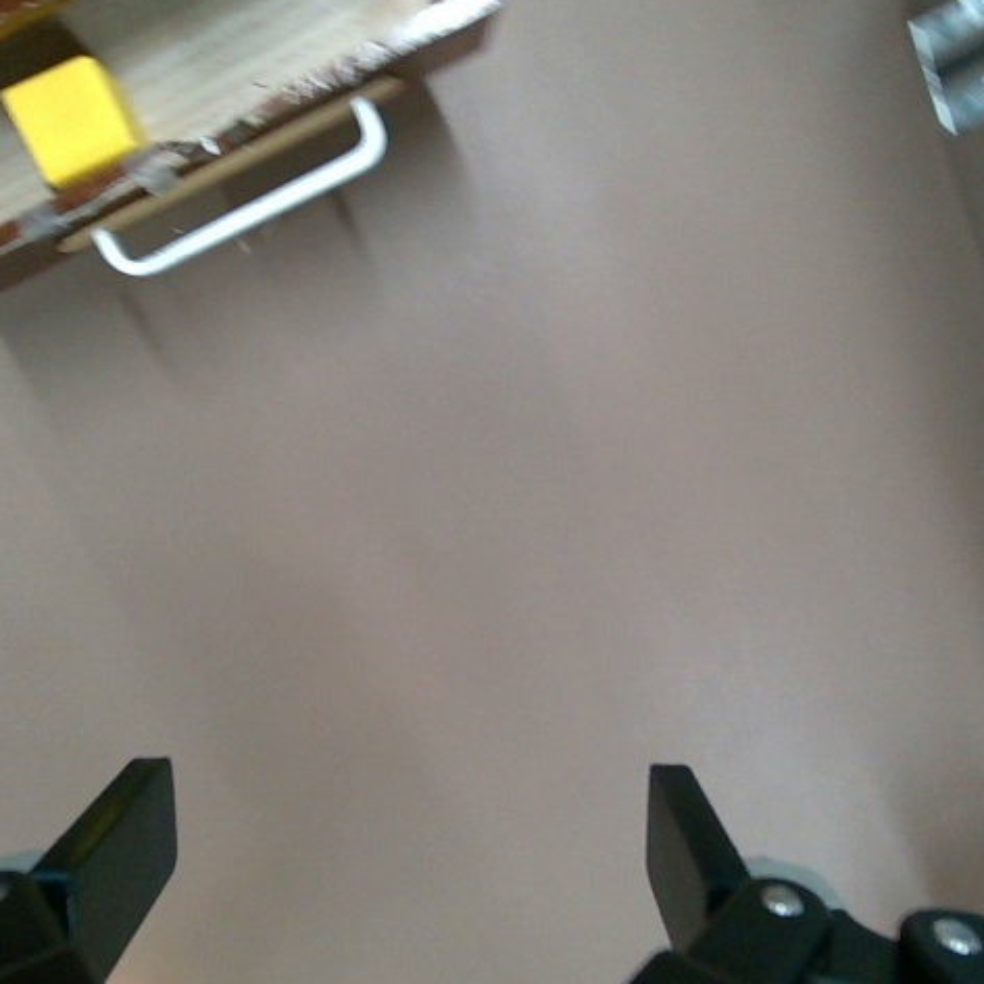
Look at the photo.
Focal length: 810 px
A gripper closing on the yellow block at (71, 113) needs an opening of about 0.054 m.
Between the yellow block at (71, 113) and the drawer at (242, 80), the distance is 0.097 m.
